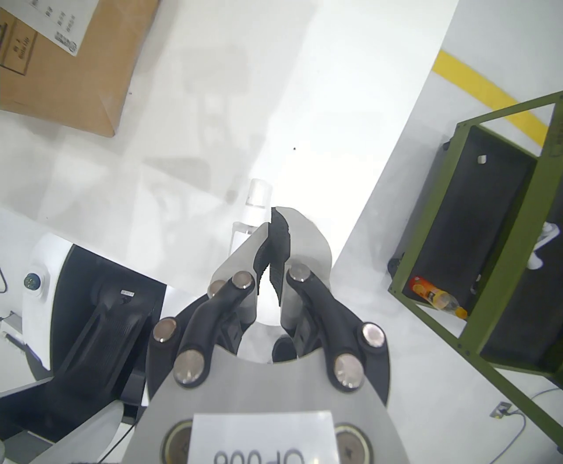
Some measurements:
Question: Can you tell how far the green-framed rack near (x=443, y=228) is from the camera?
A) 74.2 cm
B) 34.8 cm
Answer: A

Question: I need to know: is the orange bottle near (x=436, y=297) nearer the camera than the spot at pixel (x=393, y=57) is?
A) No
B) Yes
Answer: A

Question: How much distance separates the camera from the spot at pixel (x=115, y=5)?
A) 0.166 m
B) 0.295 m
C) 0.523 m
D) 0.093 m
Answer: A

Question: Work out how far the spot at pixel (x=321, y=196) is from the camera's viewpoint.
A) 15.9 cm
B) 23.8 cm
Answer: B

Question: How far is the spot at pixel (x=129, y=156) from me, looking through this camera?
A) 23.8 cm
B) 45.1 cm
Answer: A

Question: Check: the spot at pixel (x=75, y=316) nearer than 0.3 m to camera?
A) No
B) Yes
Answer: A

